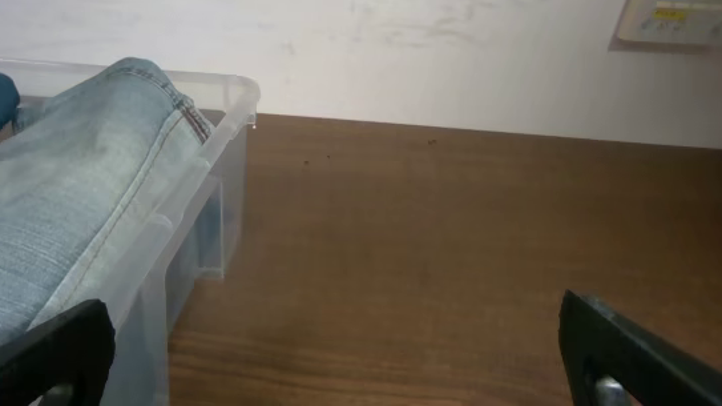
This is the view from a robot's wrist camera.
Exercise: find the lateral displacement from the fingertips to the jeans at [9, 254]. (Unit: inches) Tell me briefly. Probably 5.2 inches to the left.
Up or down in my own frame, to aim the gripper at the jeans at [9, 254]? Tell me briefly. You'd move down.
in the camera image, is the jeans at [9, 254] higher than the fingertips Yes.
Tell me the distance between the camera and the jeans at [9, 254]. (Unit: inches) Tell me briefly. Estimated at 7.2 inches.
